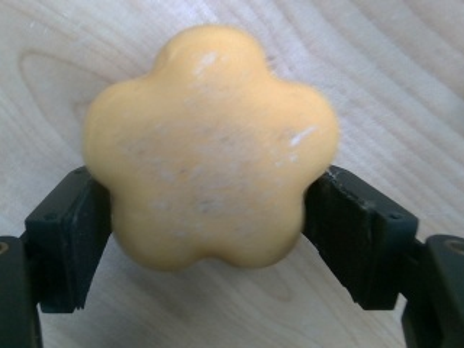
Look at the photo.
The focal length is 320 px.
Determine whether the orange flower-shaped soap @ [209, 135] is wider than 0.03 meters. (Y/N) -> Y
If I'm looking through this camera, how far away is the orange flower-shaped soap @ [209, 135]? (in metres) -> around 0.070 meters
